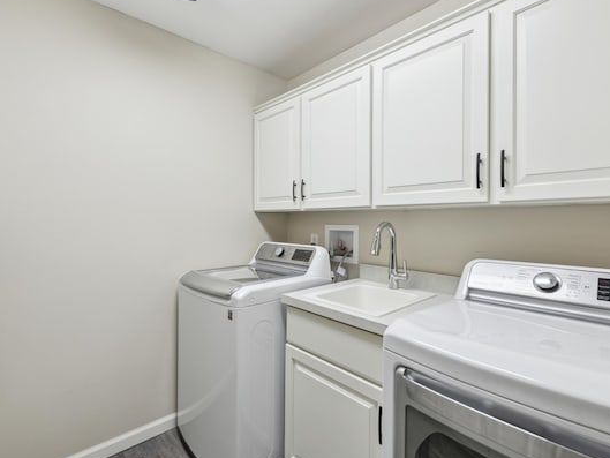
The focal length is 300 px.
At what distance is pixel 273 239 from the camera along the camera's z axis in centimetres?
241

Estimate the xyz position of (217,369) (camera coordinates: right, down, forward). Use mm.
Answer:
(-415, 669, 1442)

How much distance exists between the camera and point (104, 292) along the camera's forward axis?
1643 millimetres

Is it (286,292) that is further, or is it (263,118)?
(263,118)

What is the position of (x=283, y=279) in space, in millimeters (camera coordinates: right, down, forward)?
(-114, 268, 1592)

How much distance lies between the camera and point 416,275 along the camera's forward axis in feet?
5.23

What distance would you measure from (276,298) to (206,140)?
3.88ft

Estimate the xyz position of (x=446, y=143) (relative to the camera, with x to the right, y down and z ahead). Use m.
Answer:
(0.58, -0.35, 1.21)

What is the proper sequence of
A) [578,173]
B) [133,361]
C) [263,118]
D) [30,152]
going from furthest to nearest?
1. [263,118]
2. [133,361]
3. [30,152]
4. [578,173]

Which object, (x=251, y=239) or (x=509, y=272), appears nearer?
(x=509, y=272)

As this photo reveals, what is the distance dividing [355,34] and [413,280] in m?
1.50

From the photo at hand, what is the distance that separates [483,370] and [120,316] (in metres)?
1.77

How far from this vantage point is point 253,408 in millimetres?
1400

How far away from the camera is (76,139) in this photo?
5.10 feet

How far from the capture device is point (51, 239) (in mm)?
1497

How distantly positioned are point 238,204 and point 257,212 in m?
0.18

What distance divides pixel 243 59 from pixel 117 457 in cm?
255

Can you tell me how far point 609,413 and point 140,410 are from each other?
6.77 feet

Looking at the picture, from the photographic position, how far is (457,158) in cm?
118

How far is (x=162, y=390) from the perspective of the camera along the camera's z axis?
6.02ft

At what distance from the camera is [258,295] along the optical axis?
141 cm

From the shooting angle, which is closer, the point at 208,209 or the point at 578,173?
the point at 578,173

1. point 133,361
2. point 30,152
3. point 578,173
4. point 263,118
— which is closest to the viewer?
point 578,173
